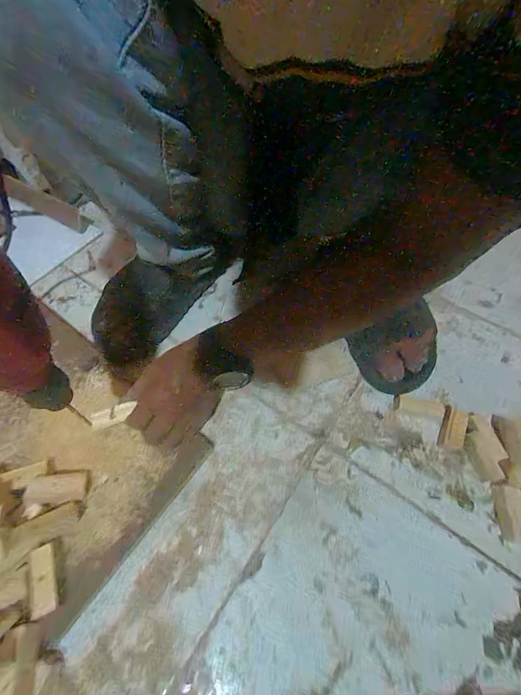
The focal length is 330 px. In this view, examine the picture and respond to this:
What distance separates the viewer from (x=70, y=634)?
0.965 feet

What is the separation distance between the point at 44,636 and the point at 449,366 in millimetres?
532

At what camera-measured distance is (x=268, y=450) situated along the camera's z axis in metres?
0.39

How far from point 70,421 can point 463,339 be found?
534mm

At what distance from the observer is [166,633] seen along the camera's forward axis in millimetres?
300

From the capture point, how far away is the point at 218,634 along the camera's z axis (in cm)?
30.3

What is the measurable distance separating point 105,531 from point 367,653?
263 mm

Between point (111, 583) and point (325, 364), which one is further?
point (325, 364)

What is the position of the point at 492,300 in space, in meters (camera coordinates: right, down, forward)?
(0.372, -0.077, 0.537)

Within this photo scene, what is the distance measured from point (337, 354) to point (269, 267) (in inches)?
6.35

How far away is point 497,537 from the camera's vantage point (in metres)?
0.35

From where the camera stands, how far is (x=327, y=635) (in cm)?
30.7

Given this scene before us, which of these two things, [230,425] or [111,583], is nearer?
[111,583]

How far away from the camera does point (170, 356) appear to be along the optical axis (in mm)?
387

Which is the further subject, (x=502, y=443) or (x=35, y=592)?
(x=502, y=443)

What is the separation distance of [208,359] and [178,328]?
0.389 ft

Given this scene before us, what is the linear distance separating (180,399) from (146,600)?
7.38 inches

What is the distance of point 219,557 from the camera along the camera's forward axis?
13.09 inches

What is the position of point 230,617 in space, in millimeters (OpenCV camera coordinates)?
(-28, 247, 310)

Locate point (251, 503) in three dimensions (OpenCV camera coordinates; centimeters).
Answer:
(-1.0, 16.6, 35.8)

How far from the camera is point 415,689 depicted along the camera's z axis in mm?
292
